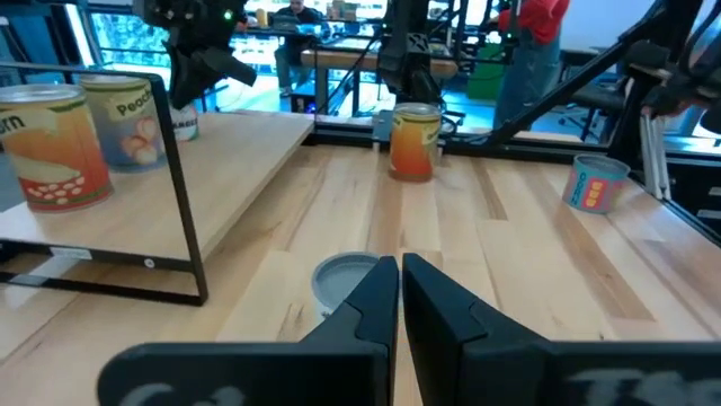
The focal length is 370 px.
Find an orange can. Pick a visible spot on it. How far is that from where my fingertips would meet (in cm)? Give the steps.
Where the fingertips would meet: pixel (397, 270), depth ≈ 11.0 cm
Orange can: pixel (417, 116), depth ≈ 48.4 cm
Forward = object depth − fingertip depth = 48.4 − 11.0 = 37.4 cm
Right of the fingertips ≈ 6.1 cm
Down from the fingertips ≈ -13.8 cm
Total distance = √(forward² + right² + down²) = √(37.4² + 6.1² + (-13.8)²) = 40.3 cm
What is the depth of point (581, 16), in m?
3.522
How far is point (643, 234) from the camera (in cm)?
43.4
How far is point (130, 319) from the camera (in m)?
0.283
